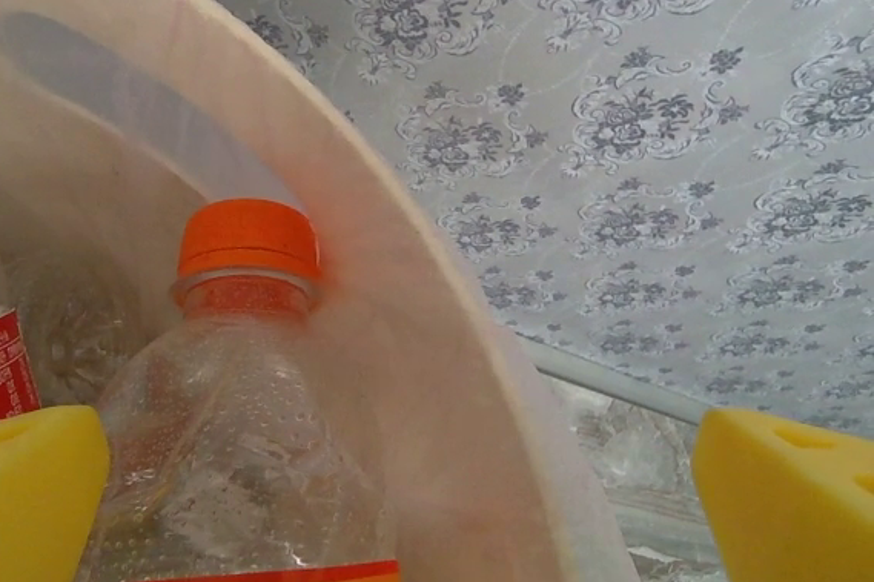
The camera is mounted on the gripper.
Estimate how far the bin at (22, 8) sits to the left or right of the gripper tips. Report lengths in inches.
left: 3.0
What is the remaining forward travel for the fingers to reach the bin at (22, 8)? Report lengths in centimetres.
5.6
